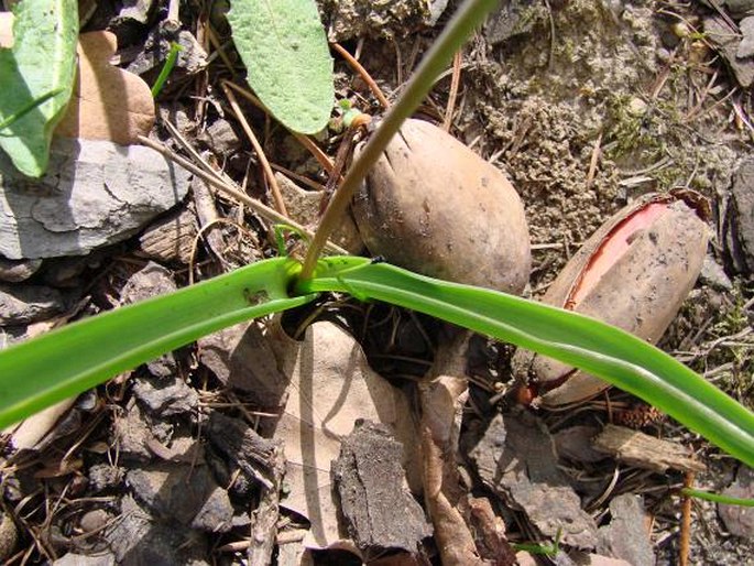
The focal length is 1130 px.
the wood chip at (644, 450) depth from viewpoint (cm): 12.4
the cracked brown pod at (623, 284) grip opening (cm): 1.2
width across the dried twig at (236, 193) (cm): 0.1
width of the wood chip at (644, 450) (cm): 0.4
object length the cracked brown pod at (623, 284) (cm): 2.8
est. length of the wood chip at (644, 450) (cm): 1.3
